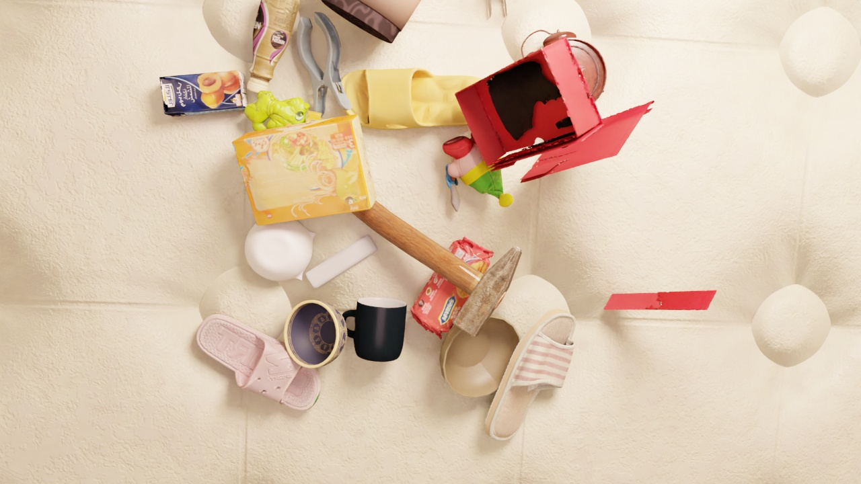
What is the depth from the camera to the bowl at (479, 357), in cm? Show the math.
Edges: (490, 318), (490, 395)
True size across the view ≈ 13.4 cm
Size in the image = 395 − 318 = 77 px
Focal length ≈ 620 px
Distance from the camera = focal length × true size / size in the image = 620 × 13.4 / 77 = 107.9 cm
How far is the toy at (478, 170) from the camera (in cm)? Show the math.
Edges: (456, 136), (456, 210)
True size across the view ≈ 12.4 cm
Size in the image = 210 − 136 = 74 px
Distance from the camera = focal length × true size / size in the image = 620 × 12.4 / 74 = 103.9 cm
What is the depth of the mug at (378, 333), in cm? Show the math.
Edges: (374, 297), (374, 361)
True size across the view ≈ 11.1 cm
Size in the image = 361 − 297 = 64 px
Distance from the camera = focal length × true size / size in the image = 620 × 11.1 / 64 = 107.5 cm
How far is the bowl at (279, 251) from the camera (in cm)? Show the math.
Edges: (244, 251), (312, 251)
True size across the view ≈ 11.5 cm
Size in the image = 312 − 244 = 68 px
Distance from the camera = focal length × true size / size in the image = 620 × 11.5 / 68 = 104.9 cm
